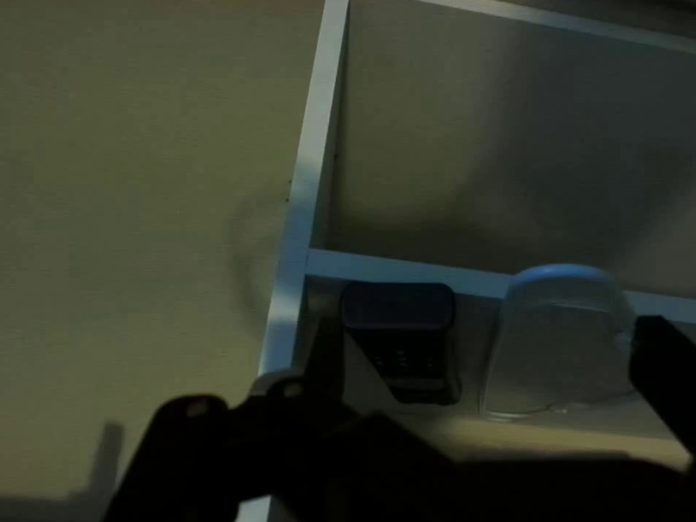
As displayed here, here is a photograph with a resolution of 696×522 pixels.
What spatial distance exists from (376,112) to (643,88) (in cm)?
19.6

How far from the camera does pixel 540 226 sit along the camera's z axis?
1.791ft

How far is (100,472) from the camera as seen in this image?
0.573 m

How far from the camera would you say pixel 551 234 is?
0.557 metres

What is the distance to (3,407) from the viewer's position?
0.575m

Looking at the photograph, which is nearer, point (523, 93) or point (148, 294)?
point (523, 93)

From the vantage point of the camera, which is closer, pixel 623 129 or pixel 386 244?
pixel 623 129

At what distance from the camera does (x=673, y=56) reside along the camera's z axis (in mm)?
338

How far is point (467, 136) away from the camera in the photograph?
43.8 cm

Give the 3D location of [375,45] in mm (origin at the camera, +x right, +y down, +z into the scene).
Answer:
(19, -147, 367)

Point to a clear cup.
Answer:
(557, 355)

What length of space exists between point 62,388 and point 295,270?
0.448 metres

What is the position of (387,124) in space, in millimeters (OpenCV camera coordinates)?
(33, -112, 439)

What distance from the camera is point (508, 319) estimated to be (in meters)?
0.258

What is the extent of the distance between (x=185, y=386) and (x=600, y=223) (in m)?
0.465

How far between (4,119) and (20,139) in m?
0.032

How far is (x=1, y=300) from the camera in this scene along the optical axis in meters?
0.591

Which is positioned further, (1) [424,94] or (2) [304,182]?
(1) [424,94]
